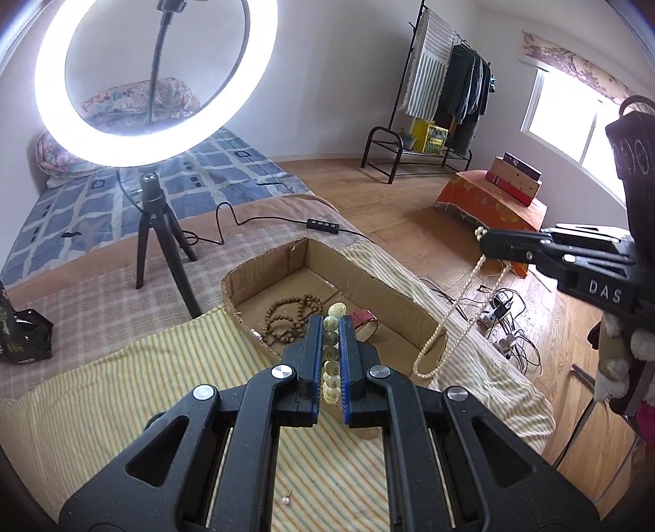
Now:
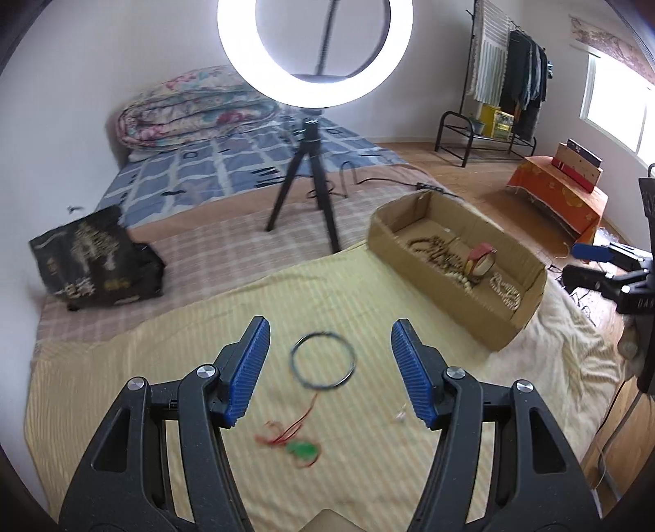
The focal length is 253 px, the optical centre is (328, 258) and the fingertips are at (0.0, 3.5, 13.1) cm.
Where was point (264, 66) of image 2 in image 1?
[75, 127]
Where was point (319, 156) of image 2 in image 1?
[164, 214]
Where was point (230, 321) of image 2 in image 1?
[96, 392]
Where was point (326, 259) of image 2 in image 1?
[181, 328]
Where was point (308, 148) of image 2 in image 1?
[152, 207]
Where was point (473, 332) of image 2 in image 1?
[337, 418]
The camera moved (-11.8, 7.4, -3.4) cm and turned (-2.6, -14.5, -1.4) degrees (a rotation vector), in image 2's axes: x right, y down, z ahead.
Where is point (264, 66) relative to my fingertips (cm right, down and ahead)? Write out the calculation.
In image 1: (75, 127)
Lens distortion: too large to triangulate
Depth ≈ 19.7 cm
Right of the camera ≈ -6.5 cm
Down from the camera ≈ -19.5 cm
Offset = (right, down, depth) - fingertips = (-6.5, -19.5, 19.7) - (0.0, 3.5, 13.1) = (-6.5, -23.0, 6.6) cm
Between the fingers? no
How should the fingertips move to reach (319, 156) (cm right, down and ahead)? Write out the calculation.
In image 1: (164, 214)
Lens distortion: too large to triangulate
Depth ≈ 33.0 cm
Right of the camera ≈ -1.3 cm
Down from the camera ≈ -14.1 cm
Offset = (right, down, depth) - fingertips = (-1.3, -14.1, 33.0) - (0.0, 3.5, 13.1) = (-1.3, -17.6, 19.9) cm
Between the fingers? no
